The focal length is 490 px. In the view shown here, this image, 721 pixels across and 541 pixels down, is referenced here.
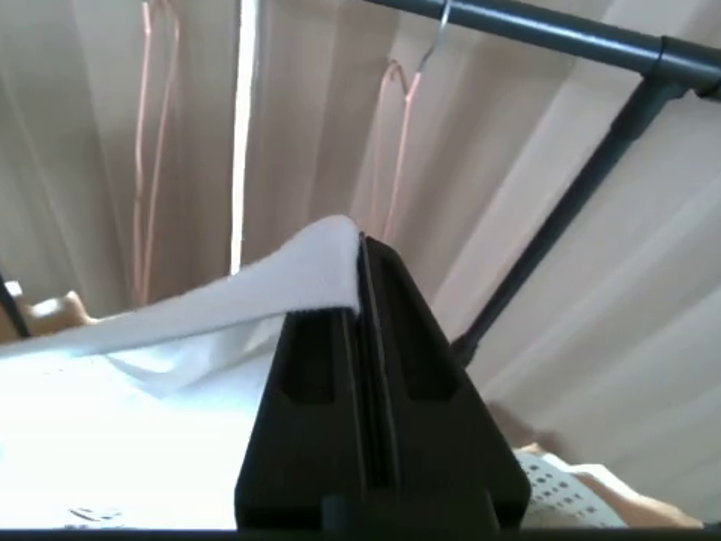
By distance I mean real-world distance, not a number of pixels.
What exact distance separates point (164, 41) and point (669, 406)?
1201mm

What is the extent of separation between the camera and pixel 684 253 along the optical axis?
2.589ft

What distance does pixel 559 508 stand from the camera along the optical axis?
3.907ft

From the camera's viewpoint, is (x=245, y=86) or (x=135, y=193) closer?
(x=245, y=86)

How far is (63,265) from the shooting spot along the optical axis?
1.23m

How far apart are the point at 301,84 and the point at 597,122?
1.301ft

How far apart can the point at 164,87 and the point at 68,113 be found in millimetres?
219

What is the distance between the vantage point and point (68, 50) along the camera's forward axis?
722 mm

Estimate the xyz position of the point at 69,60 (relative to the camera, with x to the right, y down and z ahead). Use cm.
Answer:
(-45.9, -33.2, 73.6)

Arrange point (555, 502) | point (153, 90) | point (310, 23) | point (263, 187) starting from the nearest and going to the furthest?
point (310, 23) → point (153, 90) → point (263, 187) → point (555, 502)

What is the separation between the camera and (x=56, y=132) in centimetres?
86.1

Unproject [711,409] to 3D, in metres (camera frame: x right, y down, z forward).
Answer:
(0.722, 0.288, 1.078)

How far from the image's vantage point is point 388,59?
0.64 meters

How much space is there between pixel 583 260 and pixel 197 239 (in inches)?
28.74

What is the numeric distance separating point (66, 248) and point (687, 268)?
1274 mm

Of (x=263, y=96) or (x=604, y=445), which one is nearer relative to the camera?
(x=263, y=96)

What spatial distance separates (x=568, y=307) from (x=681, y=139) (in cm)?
35.7

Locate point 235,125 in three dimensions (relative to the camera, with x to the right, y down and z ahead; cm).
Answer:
(-19.7, -22.9, 76.2)

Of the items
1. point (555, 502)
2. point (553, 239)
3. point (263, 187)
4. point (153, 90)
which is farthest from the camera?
point (555, 502)

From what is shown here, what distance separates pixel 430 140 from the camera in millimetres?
749

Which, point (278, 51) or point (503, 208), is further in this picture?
point (503, 208)

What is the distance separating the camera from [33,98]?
80.7 centimetres

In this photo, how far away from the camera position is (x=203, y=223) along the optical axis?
966 millimetres
